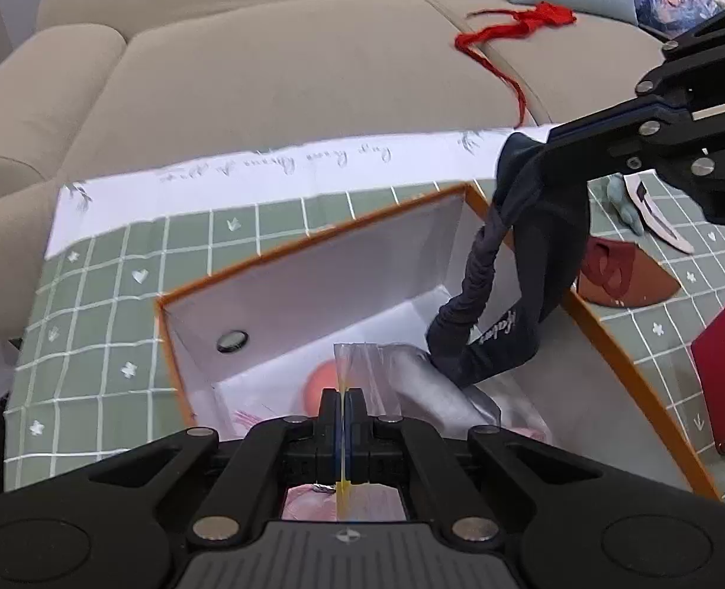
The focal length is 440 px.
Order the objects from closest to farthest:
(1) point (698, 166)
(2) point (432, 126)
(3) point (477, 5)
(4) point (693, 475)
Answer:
(1) point (698, 166) < (4) point (693, 475) < (2) point (432, 126) < (3) point (477, 5)

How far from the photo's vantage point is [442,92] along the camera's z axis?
598mm

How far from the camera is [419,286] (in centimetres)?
35.7

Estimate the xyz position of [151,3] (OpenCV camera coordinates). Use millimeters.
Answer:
(-508, -713, 817)

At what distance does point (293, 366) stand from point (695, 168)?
0.291 metres

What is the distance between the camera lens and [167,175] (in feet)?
1.522

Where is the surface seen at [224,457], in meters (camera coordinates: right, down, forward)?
(-0.031, 0.037, 0.091)

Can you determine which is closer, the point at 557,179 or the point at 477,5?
the point at 557,179

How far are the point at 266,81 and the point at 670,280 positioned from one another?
608 millimetres

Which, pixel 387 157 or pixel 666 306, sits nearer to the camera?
pixel 666 306

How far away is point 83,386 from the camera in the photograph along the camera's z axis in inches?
12.31

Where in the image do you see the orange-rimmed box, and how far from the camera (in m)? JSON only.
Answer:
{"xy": [631, 375], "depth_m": 0.205}

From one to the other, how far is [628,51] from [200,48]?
922mm

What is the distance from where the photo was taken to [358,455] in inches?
4.05

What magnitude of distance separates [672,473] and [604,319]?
192 mm

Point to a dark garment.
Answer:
(517, 279)

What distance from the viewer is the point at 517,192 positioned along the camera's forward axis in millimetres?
161

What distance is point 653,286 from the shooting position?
37.7 centimetres

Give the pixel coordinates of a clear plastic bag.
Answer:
(381, 367)

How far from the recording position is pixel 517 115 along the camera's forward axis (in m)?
0.589
